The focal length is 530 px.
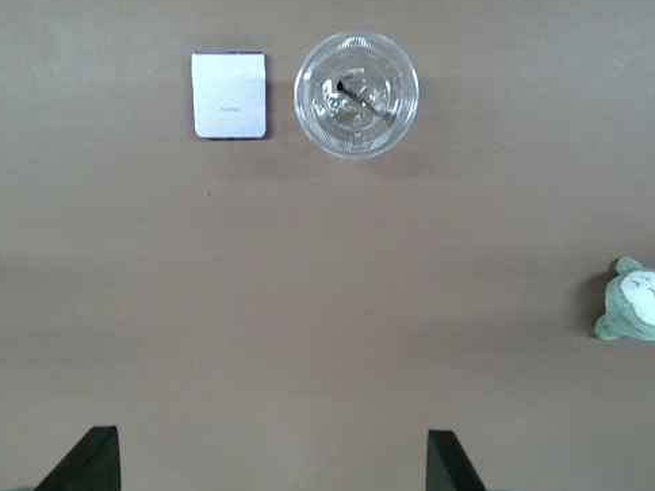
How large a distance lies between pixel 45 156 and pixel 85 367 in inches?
9.96

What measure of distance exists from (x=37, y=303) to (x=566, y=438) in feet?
2.153

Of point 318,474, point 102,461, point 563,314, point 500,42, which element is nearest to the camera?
point 102,461

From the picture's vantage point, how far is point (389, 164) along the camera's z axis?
0.571m

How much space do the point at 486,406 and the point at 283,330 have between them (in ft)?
0.855

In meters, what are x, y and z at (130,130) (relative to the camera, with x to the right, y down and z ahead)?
(-0.214, -0.125, 0.564)

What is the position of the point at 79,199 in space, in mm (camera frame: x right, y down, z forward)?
(-279, -52, 580)

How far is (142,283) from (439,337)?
350 millimetres

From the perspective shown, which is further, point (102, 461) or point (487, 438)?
point (487, 438)

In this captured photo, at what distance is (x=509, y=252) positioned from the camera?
23.20 inches

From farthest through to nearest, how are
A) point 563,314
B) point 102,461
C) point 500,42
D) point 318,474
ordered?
point 318,474 → point 563,314 → point 500,42 → point 102,461

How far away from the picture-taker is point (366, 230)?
0.586 metres

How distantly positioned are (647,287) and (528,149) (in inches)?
7.33

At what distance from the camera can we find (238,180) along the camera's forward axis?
0.575m

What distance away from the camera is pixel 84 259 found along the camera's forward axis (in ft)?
1.949

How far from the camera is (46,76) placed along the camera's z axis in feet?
1.812

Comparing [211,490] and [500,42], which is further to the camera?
[211,490]

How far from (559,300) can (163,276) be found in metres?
0.455

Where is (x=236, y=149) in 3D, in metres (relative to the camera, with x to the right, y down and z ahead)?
(-0.099, -0.104, 0.568)

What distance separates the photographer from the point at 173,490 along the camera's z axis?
0.658m

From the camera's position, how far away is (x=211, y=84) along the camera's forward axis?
542mm

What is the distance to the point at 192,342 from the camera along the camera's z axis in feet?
2.017

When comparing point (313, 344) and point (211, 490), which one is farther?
point (211, 490)
